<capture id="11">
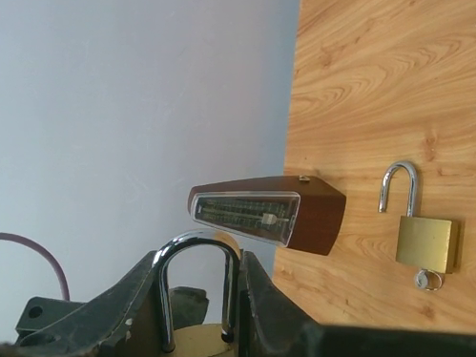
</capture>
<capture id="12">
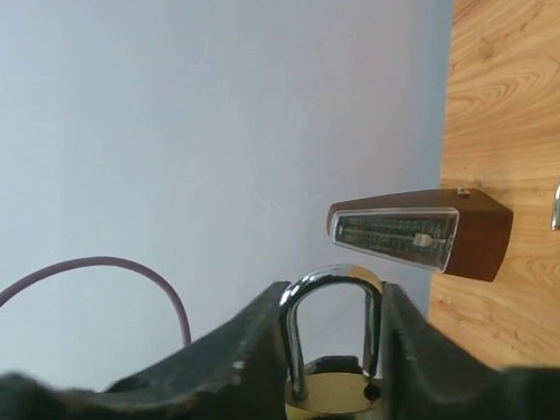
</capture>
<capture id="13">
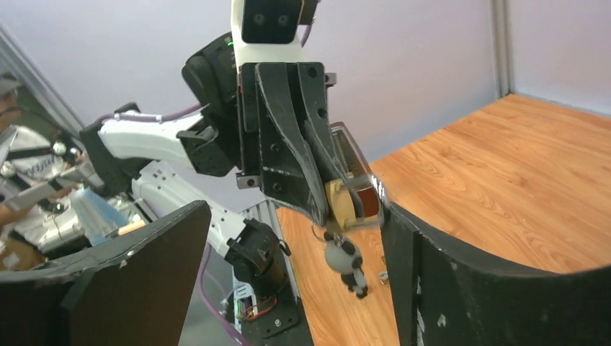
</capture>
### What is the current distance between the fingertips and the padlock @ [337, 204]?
3.6 centimeters

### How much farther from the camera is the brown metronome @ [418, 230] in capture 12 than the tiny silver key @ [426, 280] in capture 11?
14.2 centimeters

